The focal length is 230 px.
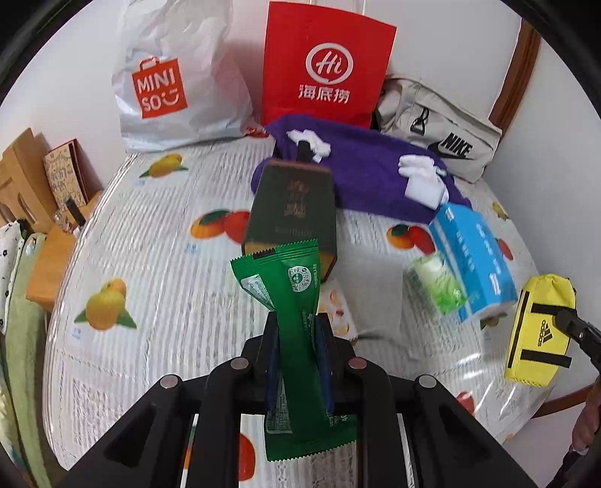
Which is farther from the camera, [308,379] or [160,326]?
[160,326]

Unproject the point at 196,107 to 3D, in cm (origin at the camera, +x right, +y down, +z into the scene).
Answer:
(-15.3, -23.3, 26.9)

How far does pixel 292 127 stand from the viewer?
1.221 ft

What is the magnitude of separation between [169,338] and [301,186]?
0.641ft

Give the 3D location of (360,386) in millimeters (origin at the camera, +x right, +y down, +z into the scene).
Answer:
(22, 44, 71)

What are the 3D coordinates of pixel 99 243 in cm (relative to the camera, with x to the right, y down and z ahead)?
(-26.0, -2.3, 22.1)

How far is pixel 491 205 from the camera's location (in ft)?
1.355

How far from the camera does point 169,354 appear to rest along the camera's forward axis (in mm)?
174

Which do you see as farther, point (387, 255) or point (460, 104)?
point (460, 104)

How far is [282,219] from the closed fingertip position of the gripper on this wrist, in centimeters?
9.6

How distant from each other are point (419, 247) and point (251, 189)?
0.240m

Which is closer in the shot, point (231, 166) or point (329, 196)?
point (329, 196)

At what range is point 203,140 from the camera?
1.112 feet

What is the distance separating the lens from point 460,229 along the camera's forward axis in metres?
0.241

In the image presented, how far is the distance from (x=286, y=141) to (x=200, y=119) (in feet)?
0.484

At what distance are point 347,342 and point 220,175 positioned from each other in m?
0.302

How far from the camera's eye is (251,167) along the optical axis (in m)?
0.328

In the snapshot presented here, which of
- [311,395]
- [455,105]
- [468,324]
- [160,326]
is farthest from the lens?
[455,105]

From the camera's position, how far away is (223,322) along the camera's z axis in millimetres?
201

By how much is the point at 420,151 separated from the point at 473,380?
17.08 inches

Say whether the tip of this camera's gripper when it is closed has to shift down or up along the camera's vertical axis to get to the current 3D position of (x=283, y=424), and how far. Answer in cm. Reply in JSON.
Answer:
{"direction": "down", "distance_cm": 4.5}

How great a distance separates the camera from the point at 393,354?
202mm

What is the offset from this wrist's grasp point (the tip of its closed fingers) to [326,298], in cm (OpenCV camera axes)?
(2.9, 0.2, 9.2)

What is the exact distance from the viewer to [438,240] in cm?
28.7

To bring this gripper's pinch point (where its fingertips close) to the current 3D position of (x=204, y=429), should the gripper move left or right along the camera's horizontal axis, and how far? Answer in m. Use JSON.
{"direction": "left", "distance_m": 0.025}

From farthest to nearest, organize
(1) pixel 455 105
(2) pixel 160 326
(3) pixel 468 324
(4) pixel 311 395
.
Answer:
(1) pixel 455 105 > (3) pixel 468 324 > (2) pixel 160 326 > (4) pixel 311 395

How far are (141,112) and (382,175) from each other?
419mm
